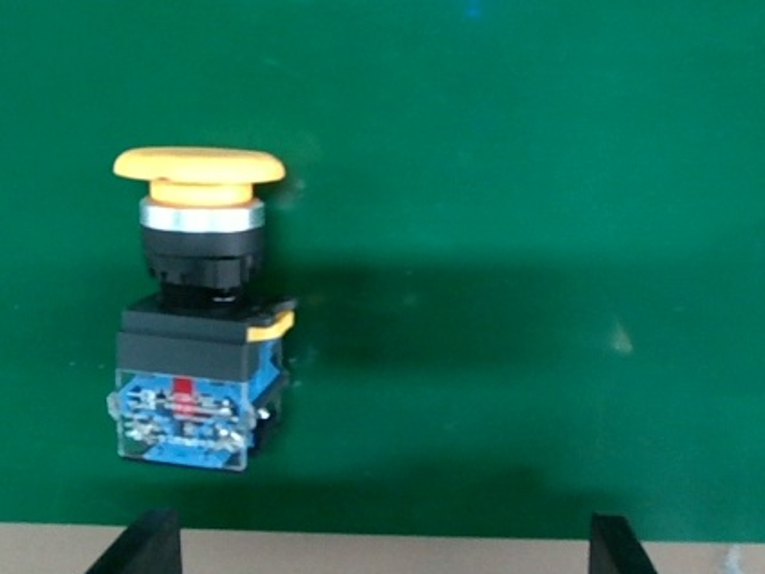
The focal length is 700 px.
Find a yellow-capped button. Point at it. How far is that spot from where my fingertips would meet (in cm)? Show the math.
Where the fingertips would meet: at (391, 531), depth ≈ 16.4 cm
Yellow-capped button: at (186, 175), depth ≈ 16.4 cm
Ahead = object depth - fingertip depth = 16.4 - 16.4 = 0.0 cm
Right of the fingertips ≈ -4.8 cm
Down from the fingertips ≈ -8.4 cm
Total distance = √(ahead² + right² + down²) = √(0.0² + (-4.8)² + (-8.4)²) = 9.7 cm
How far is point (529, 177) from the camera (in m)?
0.18
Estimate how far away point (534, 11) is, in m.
0.17
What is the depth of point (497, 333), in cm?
18.4
